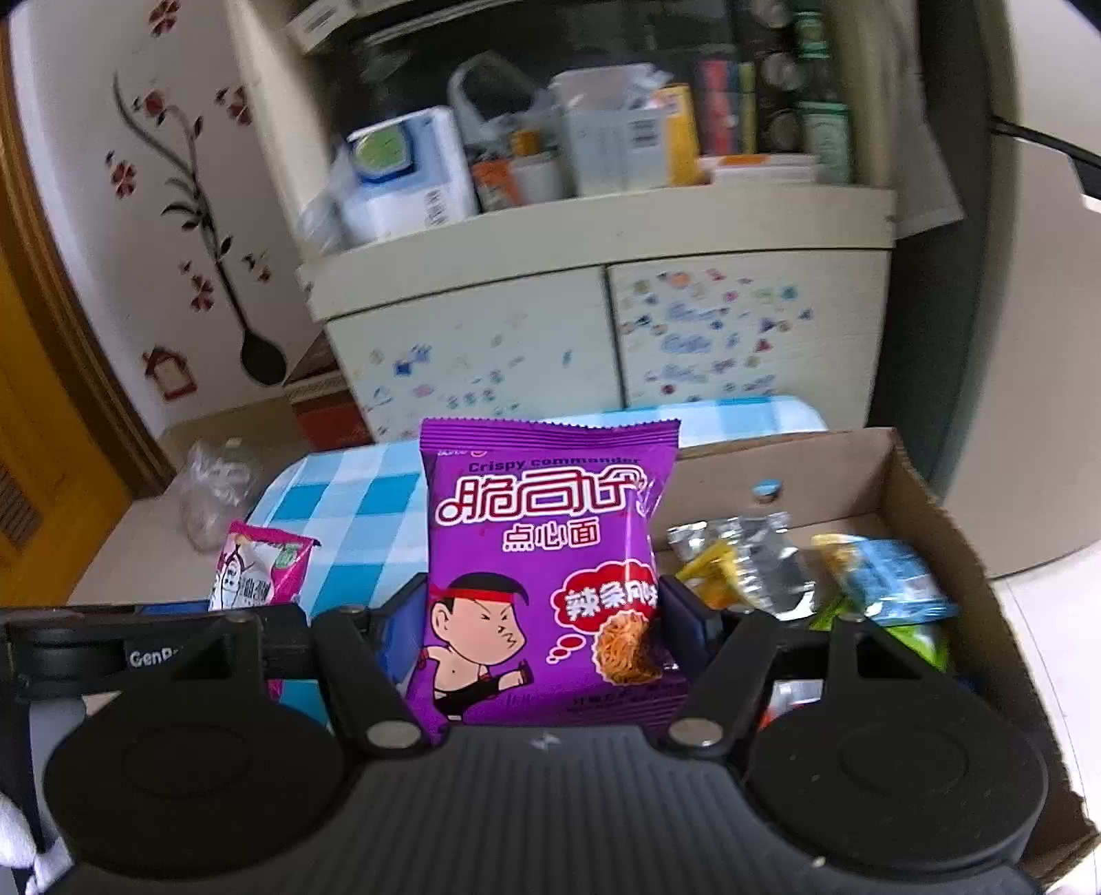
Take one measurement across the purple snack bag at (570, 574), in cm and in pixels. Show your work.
Real size ≈ 5.8 cm
Endpoints: (429, 574), (656, 574)
Size in pixels = 656 − 429 = 227 px
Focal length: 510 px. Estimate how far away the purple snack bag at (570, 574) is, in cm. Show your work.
Depth = focal length × real size ÷ size in pixels = 510 × 5.8 ÷ 227 = 13.0 cm
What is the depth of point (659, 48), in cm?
33.7
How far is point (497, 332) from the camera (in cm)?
44.0
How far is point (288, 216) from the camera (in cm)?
38.3
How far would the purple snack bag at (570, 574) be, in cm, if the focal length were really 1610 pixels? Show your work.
Depth = focal length × real size ÷ size in pixels = 1610 × 5.8 ÷ 227 = 41.1 cm
